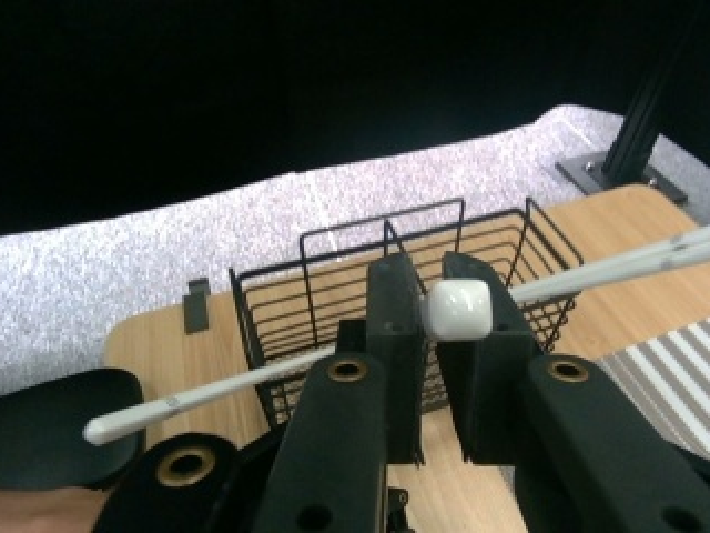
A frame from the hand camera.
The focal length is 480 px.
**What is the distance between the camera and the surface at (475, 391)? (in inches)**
3 in

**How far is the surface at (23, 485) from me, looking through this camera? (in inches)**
13 in

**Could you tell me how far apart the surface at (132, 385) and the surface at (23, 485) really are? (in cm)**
9 cm

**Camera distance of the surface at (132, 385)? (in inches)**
15 in

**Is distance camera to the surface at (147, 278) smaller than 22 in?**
no

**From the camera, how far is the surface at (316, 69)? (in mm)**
1100 mm

